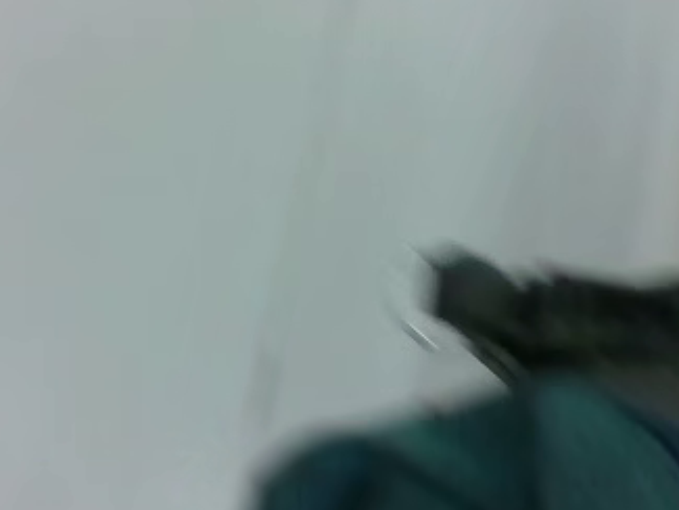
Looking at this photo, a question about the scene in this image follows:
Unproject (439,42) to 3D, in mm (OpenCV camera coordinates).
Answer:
(68, -143, 864)

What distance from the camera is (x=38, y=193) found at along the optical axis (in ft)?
1.843

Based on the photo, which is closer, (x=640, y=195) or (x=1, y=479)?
(x=1, y=479)

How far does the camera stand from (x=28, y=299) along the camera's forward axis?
571 millimetres

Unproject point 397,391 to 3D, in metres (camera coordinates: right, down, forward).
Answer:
(0.043, 0.100, 0.929)

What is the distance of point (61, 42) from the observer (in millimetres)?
554

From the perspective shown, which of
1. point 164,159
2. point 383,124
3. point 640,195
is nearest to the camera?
point 164,159

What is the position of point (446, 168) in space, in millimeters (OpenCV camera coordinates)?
(76, -62, 918)

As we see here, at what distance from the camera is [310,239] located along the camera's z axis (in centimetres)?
77.5

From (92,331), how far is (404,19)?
31.9cm

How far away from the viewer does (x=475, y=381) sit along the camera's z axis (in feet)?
3.452

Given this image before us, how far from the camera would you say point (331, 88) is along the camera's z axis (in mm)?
756

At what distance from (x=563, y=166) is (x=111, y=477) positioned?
23.46 inches

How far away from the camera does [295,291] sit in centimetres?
77.4

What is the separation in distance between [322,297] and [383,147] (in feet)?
0.354

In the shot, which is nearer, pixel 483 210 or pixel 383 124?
pixel 383 124

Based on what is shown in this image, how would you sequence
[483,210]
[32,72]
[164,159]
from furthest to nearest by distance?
[483,210]
[164,159]
[32,72]

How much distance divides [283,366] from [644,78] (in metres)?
0.630

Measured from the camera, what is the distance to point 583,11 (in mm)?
1078

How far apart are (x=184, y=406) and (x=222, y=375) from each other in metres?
0.034

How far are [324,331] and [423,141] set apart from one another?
157 mm

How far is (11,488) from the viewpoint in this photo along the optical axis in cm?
58.8
